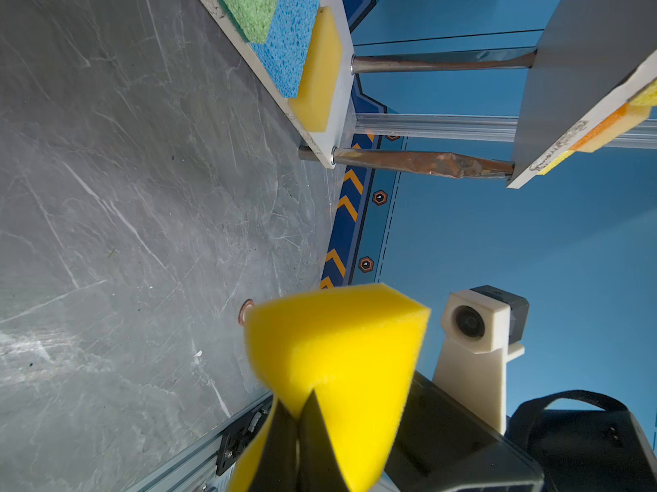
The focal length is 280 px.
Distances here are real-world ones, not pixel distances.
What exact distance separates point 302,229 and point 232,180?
0.874 feet

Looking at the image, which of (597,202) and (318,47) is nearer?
(318,47)

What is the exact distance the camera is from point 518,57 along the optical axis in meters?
0.433

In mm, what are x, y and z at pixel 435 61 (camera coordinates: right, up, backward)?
(168, 277, -459)

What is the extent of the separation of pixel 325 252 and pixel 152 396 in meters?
0.550

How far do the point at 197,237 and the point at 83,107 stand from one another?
0.154 meters

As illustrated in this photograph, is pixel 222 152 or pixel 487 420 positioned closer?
pixel 487 420

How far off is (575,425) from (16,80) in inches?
16.52

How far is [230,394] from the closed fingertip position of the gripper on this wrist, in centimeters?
41.3

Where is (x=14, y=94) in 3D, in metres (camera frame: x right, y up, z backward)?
(-0.184, 0.083, -0.140)

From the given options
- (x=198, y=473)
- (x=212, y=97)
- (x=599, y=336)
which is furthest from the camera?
(x=599, y=336)

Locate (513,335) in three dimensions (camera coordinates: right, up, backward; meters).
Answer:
(0.118, -0.054, -0.195)

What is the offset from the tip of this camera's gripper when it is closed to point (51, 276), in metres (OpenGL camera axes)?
(-0.183, 0.029, -0.079)

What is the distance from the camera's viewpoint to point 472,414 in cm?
19.5

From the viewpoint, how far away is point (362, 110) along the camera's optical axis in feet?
2.840

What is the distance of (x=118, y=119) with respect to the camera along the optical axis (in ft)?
0.645

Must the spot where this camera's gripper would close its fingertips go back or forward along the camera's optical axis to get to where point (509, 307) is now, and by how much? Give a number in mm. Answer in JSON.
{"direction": "forward", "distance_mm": 88}

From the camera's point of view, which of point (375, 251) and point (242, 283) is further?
point (375, 251)

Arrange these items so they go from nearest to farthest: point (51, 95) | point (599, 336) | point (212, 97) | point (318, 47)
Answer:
point (51, 95), point (212, 97), point (318, 47), point (599, 336)

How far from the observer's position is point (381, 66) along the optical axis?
483 mm

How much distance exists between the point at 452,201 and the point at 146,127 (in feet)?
2.529

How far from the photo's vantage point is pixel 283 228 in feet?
1.649

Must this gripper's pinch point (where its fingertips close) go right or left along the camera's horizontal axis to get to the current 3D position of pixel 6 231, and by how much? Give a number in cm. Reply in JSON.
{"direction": "left", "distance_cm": 18.5}

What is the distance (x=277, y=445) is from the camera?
0.066 m

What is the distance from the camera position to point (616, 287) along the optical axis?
2.282 ft

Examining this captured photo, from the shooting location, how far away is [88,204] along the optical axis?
0.616 ft

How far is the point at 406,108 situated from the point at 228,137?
66.6 centimetres
